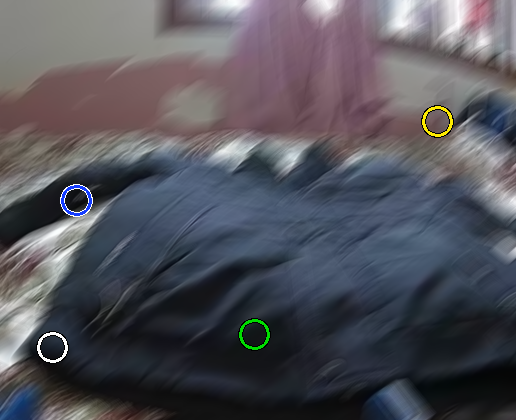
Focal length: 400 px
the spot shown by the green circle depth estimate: 0.3 m
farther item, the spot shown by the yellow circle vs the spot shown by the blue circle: the spot shown by the yellow circle
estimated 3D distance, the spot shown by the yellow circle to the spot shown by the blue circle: 1.7 m
